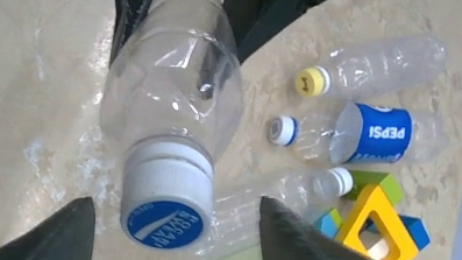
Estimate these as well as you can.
### Filling the blank in 'the white bottle cap at pixel x=166, y=184 is to the ___ of the blue-labelled bottle at pixel x=342, y=132', which word makes it false, left or right? Format: JSON
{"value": "right"}

### To describe the blue-labelled bottle at pixel x=342, y=132 compared to the white bottle cap at pixel x=166, y=184 in real life, which word is inaccurate, bigger or smaller? Format: JSON
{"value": "smaller"}

### Which way does the white bottle cap at pixel x=166, y=184 slide in the picture if it's pulled away from the blue-labelled bottle at pixel x=342, y=132, left or right? Format: JSON
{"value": "left"}

